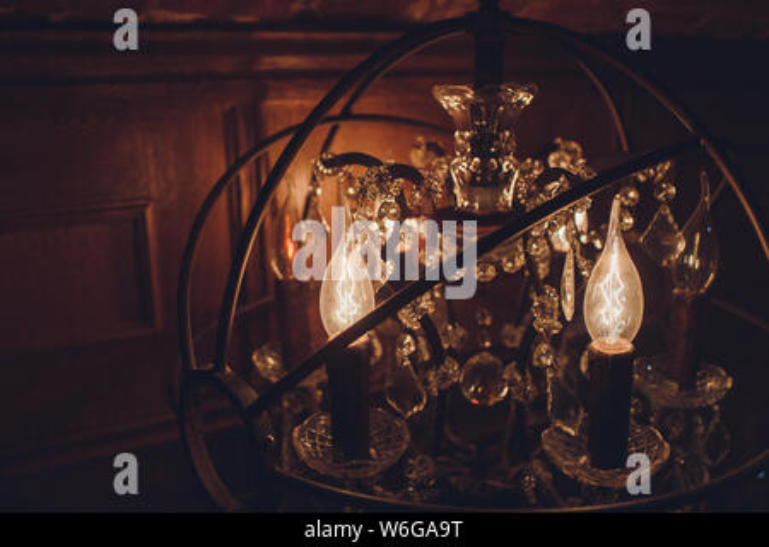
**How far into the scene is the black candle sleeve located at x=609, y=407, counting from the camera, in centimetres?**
About 71.6 centimetres.

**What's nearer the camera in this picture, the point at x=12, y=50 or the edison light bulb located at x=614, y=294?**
The edison light bulb located at x=614, y=294.

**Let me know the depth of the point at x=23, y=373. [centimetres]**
About 104.9 centimetres.

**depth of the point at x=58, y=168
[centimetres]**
About 101.3 centimetres.

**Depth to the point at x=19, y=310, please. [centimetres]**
About 103.0 centimetres.

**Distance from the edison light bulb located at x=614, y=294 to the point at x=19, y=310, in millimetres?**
About 603 millimetres.

